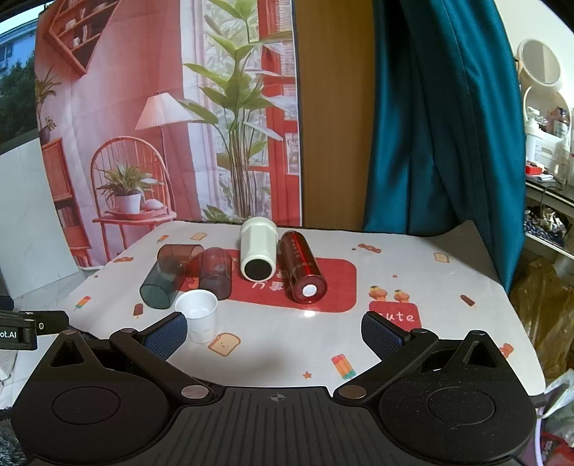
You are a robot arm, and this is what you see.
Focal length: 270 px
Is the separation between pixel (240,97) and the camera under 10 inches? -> no
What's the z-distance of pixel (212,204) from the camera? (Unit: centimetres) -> 100.5 centimetres
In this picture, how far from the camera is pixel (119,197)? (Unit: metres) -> 0.996 metres
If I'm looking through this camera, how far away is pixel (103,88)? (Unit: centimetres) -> 74.6 centimetres
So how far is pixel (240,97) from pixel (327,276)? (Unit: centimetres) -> 65.8 centimetres
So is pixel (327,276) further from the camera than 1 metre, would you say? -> no
